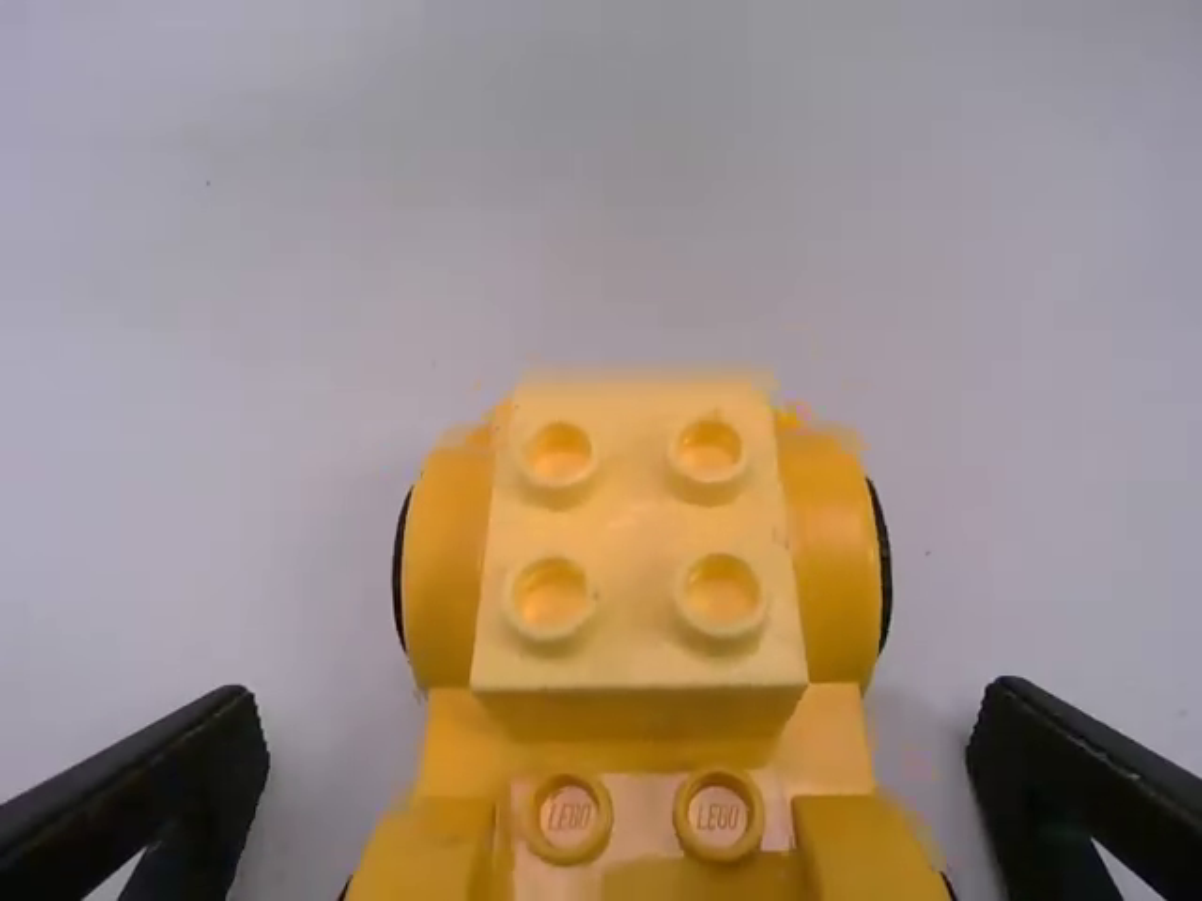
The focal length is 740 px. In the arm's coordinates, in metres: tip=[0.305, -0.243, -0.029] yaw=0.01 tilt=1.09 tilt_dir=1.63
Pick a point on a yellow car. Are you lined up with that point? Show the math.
Yellow car: at (641, 731)
Going straight down, the gripper lands at: (620, 723)
Gap right in the image ~ 0.004 m
Gap up in the image ~ -0.006 m
Image right, in the arm's axes = (cos(yaw), sin(yaw)) = (cos(0.01), sin(0.01)) = (1.000, 0.010)
Image up, in the arm's axes = (-sin(yaw), cos(yaw)) = (-0.010, 1.000)
Move = gap right * image right + gap up * image up = 0.004 * (1.000, 0.010) + (-0.006) * (-0.010, 1.000) = (0.004, -0.006) m
New position = tip + move = (0.305, -0.243) + (0.004, -0.006) = (0.309, -0.249) m
Distance to move = sqrt(0.004**2 + (-0.006)**2) = 0.007 m
Lined up (within 0.02 m)? 0.007 < 0.02, so yes
